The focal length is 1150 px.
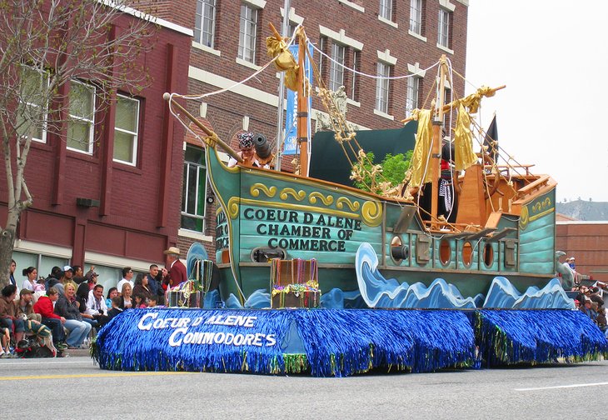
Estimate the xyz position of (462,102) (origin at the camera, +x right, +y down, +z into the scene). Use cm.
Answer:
(252, -170, 1830)

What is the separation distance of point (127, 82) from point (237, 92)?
269 inches

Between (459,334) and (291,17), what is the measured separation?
1819cm

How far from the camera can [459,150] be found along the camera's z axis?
1819 centimetres

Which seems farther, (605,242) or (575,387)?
(605,242)

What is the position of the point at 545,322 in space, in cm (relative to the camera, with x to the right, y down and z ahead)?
(360, 168, 1711)

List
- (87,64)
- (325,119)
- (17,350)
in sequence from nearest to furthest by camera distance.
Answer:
(17,350), (87,64), (325,119)

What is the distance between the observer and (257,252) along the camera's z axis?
46.2ft

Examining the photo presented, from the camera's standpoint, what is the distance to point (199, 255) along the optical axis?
50.4ft

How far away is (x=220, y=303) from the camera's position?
1485 centimetres

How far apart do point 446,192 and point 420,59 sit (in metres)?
20.8

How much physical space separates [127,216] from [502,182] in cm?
1004

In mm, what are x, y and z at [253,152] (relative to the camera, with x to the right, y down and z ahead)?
(-665, -753, 15203)

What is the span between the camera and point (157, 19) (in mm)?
26891

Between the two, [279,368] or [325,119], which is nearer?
[279,368]

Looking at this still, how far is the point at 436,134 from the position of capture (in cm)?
1781

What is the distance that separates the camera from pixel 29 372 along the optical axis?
1254 centimetres

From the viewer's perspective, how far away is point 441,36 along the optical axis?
40.1m

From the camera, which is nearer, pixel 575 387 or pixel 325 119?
pixel 575 387

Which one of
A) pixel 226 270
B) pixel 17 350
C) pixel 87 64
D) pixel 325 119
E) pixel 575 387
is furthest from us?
pixel 325 119

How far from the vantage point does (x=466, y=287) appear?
16438 millimetres

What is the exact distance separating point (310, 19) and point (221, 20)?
4087 millimetres

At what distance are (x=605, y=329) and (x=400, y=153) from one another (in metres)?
6.43
